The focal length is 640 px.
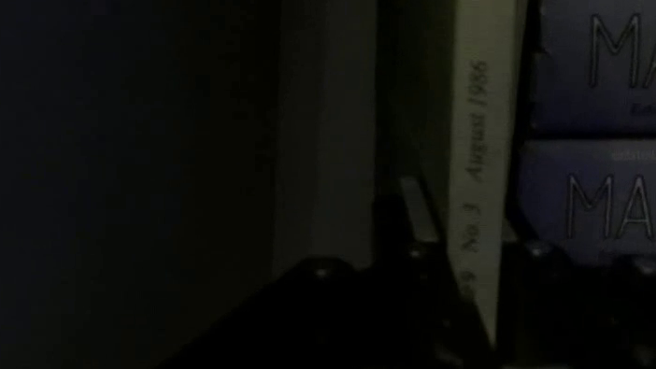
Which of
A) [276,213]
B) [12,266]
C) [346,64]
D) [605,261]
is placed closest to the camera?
[12,266]

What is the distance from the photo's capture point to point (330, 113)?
13.58 inches

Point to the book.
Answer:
(484, 86)

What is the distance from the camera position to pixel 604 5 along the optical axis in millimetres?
164

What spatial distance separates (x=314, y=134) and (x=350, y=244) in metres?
0.065

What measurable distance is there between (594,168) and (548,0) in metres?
0.048

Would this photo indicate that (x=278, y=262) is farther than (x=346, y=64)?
Yes

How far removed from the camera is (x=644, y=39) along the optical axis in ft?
0.538

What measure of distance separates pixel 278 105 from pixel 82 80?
0.219 meters

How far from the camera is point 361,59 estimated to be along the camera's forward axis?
1.098 ft

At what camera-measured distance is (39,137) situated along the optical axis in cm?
11.7

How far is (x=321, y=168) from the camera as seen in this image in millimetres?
354

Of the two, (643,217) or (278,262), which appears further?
(278,262)

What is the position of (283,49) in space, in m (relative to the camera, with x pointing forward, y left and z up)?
(0.340, 0.024, 0.073)

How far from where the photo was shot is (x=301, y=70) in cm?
34.1

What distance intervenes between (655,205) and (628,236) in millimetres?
11

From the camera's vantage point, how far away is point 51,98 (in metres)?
0.120

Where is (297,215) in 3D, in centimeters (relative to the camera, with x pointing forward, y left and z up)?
(36.4, 1.7, -1.7)
